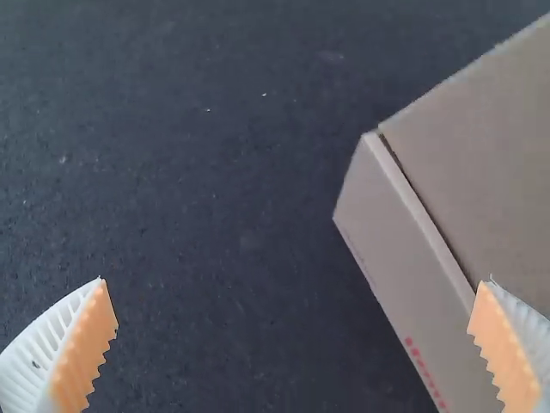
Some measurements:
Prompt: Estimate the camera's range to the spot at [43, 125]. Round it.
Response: Around 10 inches

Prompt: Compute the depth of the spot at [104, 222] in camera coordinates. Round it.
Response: Around 10 inches

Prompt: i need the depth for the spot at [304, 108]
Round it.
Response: Around 11 inches

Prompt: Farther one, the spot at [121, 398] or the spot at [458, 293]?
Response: The spot at [121, 398]

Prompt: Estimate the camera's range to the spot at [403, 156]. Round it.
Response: Around 7 inches

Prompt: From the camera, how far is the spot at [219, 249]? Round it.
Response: Around 10 inches

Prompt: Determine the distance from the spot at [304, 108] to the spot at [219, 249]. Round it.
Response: Around 4 inches

